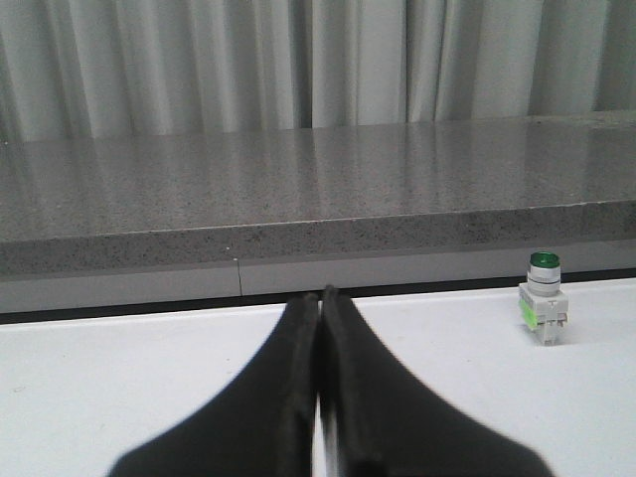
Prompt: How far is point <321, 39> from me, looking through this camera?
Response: Roughly 105.9 cm

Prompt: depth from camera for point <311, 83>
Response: Roughly 110.5 cm

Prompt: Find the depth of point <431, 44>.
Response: Roughly 107.3 cm

